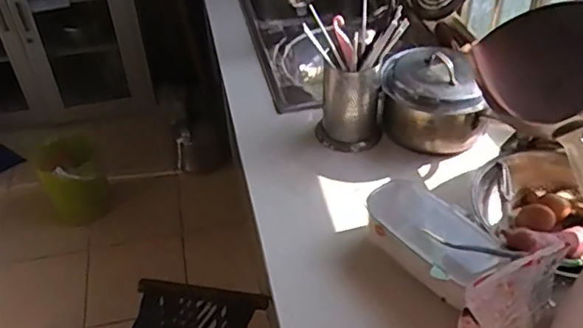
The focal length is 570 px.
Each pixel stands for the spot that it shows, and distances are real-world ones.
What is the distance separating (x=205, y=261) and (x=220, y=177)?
32.3 cm

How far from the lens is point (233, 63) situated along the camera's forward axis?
1.24m

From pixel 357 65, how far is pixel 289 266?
14.43 inches

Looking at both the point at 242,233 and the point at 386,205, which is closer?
the point at 386,205

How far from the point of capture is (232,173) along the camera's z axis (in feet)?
6.56

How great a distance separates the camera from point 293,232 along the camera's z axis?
88.1cm

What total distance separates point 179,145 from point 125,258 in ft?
1.44

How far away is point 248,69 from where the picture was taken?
1.23 m

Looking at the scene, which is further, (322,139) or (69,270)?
(69,270)

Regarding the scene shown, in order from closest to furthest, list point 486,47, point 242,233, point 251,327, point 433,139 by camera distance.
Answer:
point 486,47, point 433,139, point 251,327, point 242,233

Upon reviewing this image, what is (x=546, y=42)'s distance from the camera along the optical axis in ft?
1.46

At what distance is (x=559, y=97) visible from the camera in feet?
1.52

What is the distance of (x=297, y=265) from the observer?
0.85 metres

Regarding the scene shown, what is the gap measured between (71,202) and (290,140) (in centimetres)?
106.2

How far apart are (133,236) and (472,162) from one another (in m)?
1.26

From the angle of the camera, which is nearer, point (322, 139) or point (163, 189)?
point (322, 139)

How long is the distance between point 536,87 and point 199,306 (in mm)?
1026

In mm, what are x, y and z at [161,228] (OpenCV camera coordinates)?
(-433, 216, 1898)

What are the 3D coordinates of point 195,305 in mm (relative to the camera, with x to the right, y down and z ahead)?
(-222, 329, 1320)

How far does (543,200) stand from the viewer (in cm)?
85.9

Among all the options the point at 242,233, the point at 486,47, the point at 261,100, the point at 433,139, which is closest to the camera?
the point at 486,47

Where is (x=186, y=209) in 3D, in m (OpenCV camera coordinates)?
(-0.350, 0.151, 1.891)

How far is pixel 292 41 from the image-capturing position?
1.37 meters
